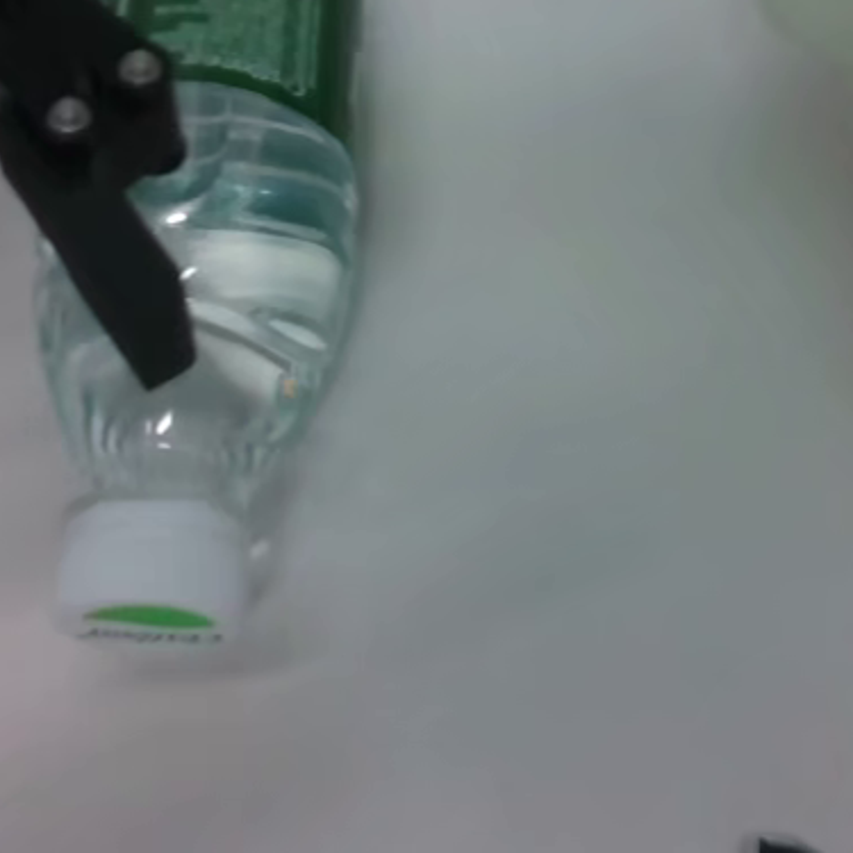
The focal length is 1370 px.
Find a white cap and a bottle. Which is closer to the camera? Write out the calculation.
White cap: at (151, 578), depth ≈ 22.4 cm
Bottle: at (228, 146), depth ≈ 25.4 cm
Comparison: 22.4 < 25.4
Closer to the camera: white cap
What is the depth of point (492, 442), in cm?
27.8
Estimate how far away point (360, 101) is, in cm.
33.0
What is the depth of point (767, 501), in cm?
26.5
